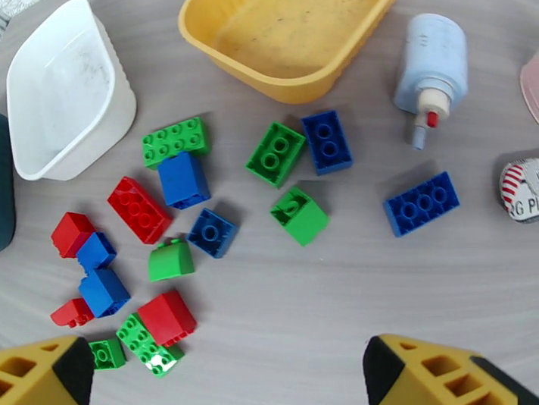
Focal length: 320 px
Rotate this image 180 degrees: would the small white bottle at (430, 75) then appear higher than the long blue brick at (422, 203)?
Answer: no
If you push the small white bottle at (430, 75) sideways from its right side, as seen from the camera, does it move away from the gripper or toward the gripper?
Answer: toward the gripper
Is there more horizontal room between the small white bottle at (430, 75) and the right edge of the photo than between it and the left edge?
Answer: no
